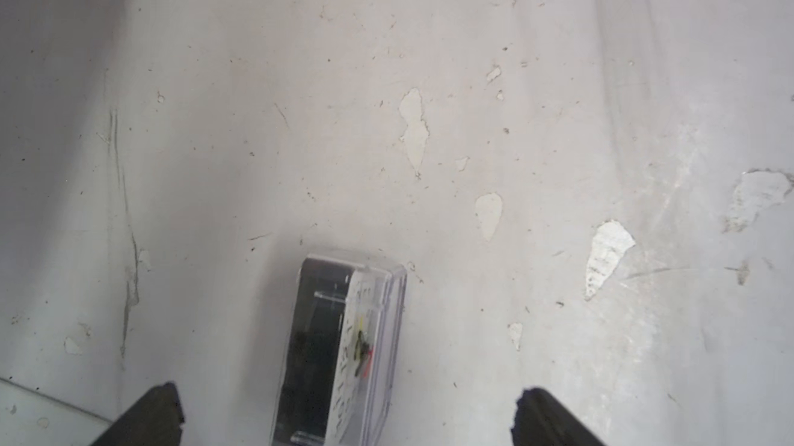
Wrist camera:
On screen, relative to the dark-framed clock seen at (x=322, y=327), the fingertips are lower.
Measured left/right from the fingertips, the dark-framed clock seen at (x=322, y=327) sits 9 millimeters to the left.
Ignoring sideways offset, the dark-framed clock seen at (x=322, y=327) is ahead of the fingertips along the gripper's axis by 28 millimeters.
